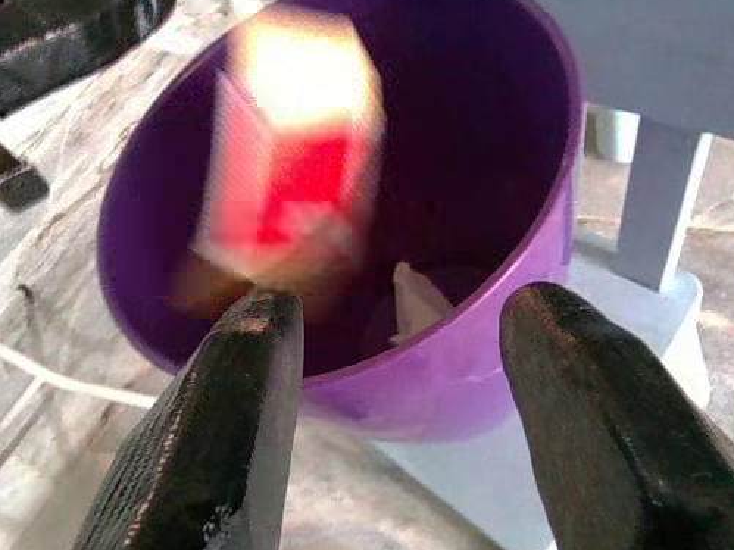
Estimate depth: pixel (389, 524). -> about 81.6 cm
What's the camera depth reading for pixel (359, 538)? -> about 82.2 cm
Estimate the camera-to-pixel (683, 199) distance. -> about 46.5 cm
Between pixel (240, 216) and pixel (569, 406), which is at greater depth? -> pixel (240, 216)
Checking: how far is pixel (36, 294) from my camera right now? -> about 130.3 cm
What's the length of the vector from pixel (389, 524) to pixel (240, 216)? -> about 54.5 cm
